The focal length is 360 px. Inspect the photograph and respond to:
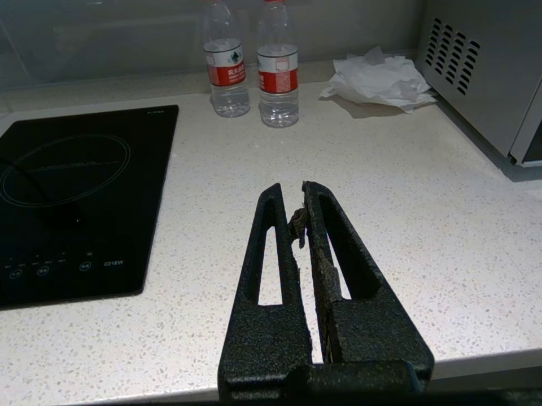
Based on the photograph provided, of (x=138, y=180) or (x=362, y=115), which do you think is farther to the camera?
(x=362, y=115)

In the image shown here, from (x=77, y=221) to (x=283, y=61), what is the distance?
0.378 meters

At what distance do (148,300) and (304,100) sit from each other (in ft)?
1.590

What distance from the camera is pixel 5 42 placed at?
0.681 m

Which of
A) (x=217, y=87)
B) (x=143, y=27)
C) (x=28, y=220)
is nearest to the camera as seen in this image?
(x=28, y=220)

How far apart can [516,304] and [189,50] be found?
681 mm

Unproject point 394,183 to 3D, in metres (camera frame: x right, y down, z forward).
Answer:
(0.170, -0.027, 0.503)

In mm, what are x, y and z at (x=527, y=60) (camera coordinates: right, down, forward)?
(310, -173, 436)

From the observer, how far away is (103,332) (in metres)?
0.355

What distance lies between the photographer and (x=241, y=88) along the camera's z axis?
651mm

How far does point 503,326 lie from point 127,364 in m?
0.352

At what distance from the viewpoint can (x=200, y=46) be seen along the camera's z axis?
0.720 metres

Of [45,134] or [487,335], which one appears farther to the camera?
[45,134]

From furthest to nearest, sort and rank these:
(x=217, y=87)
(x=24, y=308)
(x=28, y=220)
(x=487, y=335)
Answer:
(x=217, y=87)
(x=28, y=220)
(x=24, y=308)
(x=487, y=335)

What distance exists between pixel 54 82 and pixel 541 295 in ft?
2.878

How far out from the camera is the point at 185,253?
428 mm

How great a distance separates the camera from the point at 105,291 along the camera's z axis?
38.6cm

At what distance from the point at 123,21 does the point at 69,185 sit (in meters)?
0.346

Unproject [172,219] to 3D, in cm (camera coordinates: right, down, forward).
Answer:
(-12.9, 2.1, 47.4)

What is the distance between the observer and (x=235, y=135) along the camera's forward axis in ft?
2.055

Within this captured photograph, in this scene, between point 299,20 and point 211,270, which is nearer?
point 211,270

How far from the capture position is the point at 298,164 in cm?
55.1

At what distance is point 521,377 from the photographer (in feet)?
1.147
